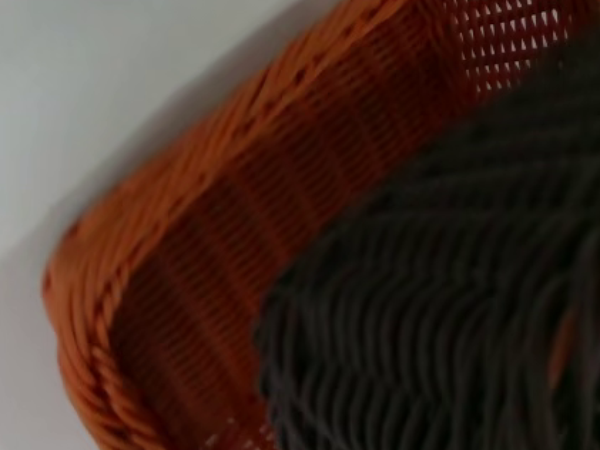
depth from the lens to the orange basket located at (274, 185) approx. 14.9 in
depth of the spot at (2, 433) approx. 13.0 in
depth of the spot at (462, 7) approx. 16.2 in
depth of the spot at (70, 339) approx. 9.2 in
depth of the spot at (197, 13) approx. 13.6 in
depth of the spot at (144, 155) approx. 13.5 in
